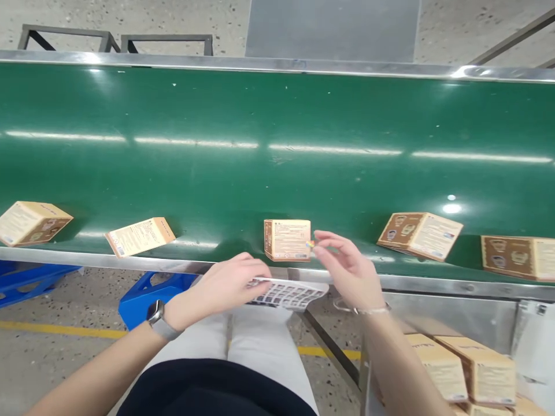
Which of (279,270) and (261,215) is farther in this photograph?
(279,270)

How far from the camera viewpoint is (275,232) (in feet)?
1.184

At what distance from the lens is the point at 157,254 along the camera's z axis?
1.175 ft

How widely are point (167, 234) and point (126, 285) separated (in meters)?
1.133

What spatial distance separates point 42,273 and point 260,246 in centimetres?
153.7

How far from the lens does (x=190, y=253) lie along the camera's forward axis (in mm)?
379

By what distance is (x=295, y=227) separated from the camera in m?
0.371

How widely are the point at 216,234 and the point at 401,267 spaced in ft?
1.407

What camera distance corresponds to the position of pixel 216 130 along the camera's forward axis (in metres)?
0.409

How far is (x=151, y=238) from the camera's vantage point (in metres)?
0.295

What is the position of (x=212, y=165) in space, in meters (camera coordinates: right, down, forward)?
(-0.148, -0.130, 0.402)

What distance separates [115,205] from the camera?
0.340m

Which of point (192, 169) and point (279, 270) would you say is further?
point (279, 270)

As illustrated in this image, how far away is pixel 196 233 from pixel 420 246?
443 mm

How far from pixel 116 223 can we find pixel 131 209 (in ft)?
0.196

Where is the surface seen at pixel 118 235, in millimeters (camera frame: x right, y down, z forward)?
(-301, 70, 278)

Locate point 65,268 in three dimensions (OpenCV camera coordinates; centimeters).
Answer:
(-137.6, 54.2, 84.6)

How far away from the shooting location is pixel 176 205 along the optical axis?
14.80 inches

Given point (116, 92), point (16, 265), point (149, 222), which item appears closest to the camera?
point (149, 222)

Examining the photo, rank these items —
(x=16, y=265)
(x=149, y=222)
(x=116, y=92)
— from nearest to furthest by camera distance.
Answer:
(x=149, y=222), (x=116, y=92), (x=16, y=265)

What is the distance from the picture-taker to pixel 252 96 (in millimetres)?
435

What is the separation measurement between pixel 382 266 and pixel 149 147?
25.65 inches

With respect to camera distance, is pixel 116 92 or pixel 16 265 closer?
pixel 116 92
